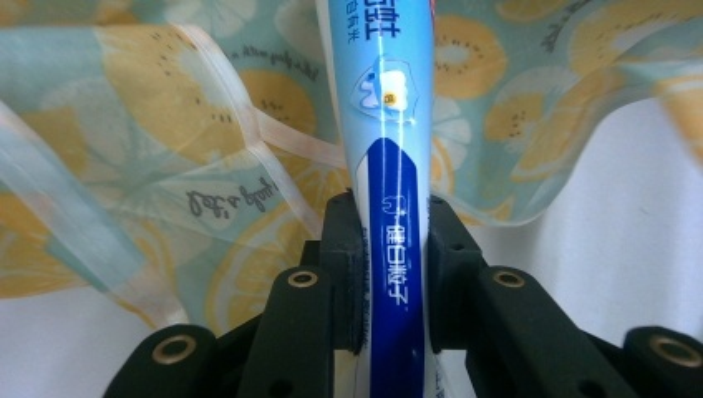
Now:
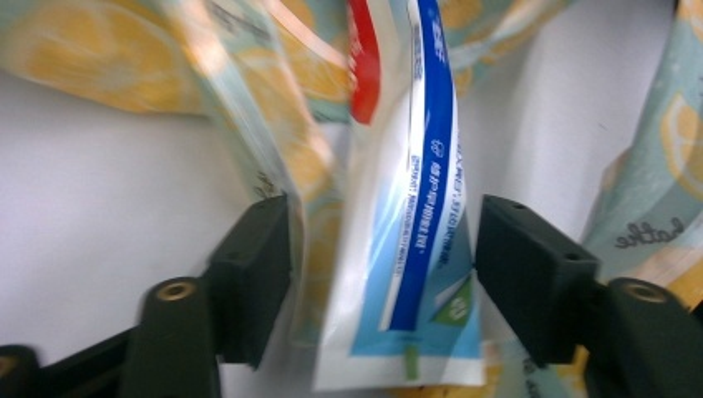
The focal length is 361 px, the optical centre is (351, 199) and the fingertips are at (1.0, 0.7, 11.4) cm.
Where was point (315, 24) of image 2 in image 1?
[321, 126]
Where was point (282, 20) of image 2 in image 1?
[277, 142]
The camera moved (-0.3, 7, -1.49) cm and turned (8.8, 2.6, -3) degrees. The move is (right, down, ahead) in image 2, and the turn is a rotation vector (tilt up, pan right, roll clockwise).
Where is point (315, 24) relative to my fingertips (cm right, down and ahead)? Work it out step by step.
In image 1: (321, 126)
Lens distortion: small
Without the rotation = (321, 126) rotated by (-8.8, -2.6, 3) degrees = (308, 180)
Disparity in y = 180 - 24 = 156 px
Pixels from centre = 180 - 199 = -19 px
Depth = (focal length * move down - pixels from centre * move ahead) / disparity = (361 * 7 - (-19) * (-1.49)) / 156 = (2527 - 28.31) / 156 = 2498.69 / 156 = 16.0 cm
Right of the camera = (x - centre x) * depth / focal length = (315 - 351) * 16.0 / 361 = -1.6 cm
Down from the camera = (y - centre y) * depth / focal length = (24 - 199) * 16.0 / 361 = -7.8 cm
Offset = (right, down, depth) - fingertips = (-1.6, -7.8, 16.0) - (1.0, 0.7, 11.4) = (-2.6, -8.5, 4.6) cm
Is that point where the fingertips would close? no
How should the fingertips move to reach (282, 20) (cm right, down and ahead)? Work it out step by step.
In image 1: (277, 142)
Lens distortion: small
Without the rotation = (277, 142) rotated by (-8.8, -2.6, 3) degrees = (262, 193)
Disparity in y = 193 - 20 = 173 px
Pixels from centre = 193 - 199 = -6 px
Depth = (focal length * move down - pixels from centre * move ahead) / disparity = (361 * 7 - (-6) * (-1.49)) / 173 = (2527 - 8.94) / 173 = 2518.06 / 173 = 14.6 cm
Right of the camera = (x - centre x) * depth / focal length = (282 - 351) * 14.6 / 361 = -2.8 cm
Down from the camera = (y - centre y) * depth / focal length = (20 - 199) * 14.6 / 361 = -7.2 cm
Offset = (right, down, depth) - fingertips = (-2.8, -7.2, 14.6) - (1.0, 0.7, 11.4) = (-3.8, -7.9, 3.2) cm
Is that point where the fingertips would close? no
